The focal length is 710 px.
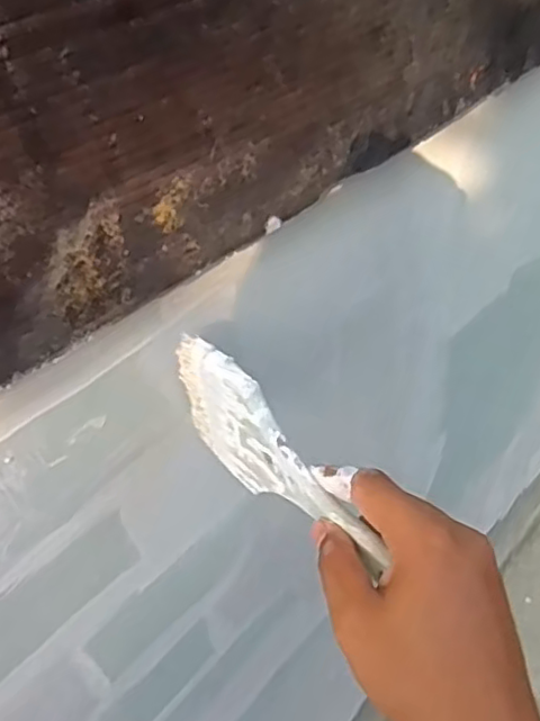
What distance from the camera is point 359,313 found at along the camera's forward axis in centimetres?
59.0

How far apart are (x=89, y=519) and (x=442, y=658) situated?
0.242 metres

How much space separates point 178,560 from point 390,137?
0.344 meters

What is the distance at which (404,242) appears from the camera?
1.935 feet

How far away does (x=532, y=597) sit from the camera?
1.575 metres

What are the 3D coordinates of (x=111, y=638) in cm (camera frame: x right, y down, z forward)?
(-11.6, 20.5, 52.9)

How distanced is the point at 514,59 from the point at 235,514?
1.348 feet

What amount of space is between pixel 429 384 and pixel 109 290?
49.5cm

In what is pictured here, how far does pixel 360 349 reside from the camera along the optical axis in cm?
61.2

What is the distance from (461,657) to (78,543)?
0.837 feet

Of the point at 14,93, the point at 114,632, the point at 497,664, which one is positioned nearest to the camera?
the point at 14,93

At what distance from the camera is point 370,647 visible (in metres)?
0.304

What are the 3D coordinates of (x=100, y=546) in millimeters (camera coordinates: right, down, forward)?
(-110, 121, 469)

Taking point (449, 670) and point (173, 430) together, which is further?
point (173, 430)

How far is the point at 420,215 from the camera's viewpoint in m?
0.590

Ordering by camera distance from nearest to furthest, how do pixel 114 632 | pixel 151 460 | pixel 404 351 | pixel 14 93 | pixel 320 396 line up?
pixel 14 93 < pixel 151 460 < pixel 114 632 < pixel 320 396 < pixel 404 351

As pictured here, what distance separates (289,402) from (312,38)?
11.20 inches

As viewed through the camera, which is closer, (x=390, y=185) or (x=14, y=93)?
(x=14, y=93)

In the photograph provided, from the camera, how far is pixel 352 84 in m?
0.399

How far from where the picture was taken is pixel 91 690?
537 millimetres

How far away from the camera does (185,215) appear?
1.156ft

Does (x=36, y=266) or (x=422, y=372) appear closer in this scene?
(x=36, y=266)

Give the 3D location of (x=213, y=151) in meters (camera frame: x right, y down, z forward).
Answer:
(-0.028, -0.102, 0.347)
